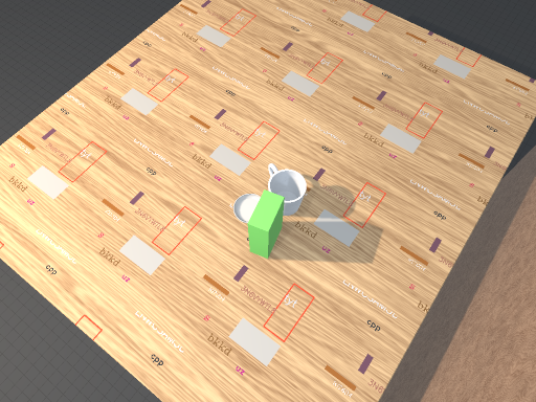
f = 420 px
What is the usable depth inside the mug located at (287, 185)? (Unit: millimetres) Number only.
78

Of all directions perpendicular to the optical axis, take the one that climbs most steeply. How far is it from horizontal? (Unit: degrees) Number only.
28

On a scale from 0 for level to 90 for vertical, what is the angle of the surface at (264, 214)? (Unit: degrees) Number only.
0

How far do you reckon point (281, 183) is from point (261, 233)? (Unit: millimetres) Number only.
190

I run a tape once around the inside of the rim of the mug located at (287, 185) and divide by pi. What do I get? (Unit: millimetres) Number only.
74

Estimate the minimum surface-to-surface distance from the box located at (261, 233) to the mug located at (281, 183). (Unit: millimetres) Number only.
22

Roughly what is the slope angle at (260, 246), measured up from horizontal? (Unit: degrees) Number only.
90

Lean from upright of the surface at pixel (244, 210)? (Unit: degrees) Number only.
90

